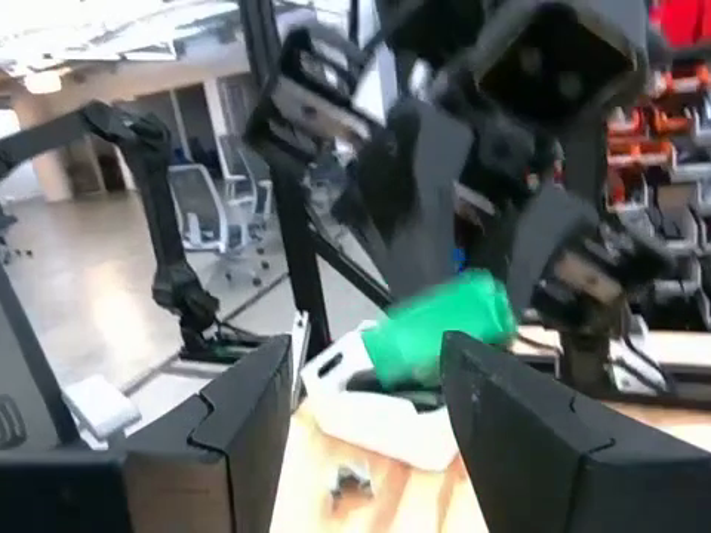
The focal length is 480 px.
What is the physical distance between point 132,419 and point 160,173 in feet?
1.753

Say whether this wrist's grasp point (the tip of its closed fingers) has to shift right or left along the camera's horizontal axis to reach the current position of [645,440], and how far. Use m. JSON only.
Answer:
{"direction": "right", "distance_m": 0.034}

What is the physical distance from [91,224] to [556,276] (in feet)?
17.730

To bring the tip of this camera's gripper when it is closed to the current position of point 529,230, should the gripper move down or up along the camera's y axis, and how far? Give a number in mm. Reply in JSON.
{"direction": "up", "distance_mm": 32}

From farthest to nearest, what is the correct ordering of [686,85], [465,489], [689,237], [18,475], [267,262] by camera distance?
[267,262], [689,237], [686,85], [465,489], [18,475]

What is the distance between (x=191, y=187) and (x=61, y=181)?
89.57 inches

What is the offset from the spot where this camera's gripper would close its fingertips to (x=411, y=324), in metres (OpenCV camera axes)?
(0.013, -0.003, 0.023)

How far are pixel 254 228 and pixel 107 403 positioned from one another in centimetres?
293.9

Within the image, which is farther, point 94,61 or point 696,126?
point 94,61

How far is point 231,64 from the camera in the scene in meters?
4.830

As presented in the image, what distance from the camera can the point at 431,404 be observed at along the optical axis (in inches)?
21.91

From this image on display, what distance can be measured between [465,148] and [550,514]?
0.132 meters

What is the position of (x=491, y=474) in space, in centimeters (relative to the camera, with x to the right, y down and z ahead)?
(2.3, 3.6, 8.3)

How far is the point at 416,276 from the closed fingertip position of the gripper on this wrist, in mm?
53

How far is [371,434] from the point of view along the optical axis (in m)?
0.552

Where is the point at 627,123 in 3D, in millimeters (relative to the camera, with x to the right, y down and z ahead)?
(1088, -575, 2005)

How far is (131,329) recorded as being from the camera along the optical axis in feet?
10.578

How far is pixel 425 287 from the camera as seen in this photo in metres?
0.153

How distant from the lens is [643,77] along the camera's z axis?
182 millimetres

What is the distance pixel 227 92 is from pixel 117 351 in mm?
3082

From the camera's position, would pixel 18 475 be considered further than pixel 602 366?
No

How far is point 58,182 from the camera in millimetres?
4794

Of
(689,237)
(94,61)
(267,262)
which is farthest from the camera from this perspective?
(94,61)

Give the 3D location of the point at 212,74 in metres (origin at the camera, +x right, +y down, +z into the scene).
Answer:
(-1.474, -1.970, 4.809)

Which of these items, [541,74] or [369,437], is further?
[369,437]

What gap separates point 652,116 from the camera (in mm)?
1960

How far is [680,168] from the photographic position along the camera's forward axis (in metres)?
1.949
